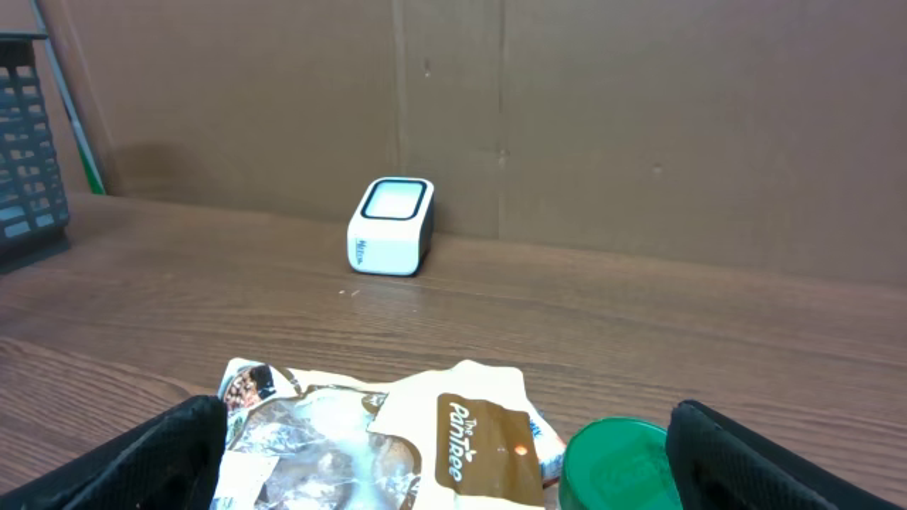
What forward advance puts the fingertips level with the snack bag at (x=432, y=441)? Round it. around 13 cm
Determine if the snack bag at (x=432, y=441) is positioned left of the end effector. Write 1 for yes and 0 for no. 1
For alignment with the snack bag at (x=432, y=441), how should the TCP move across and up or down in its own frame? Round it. left: 1 cm, down: 15 cm
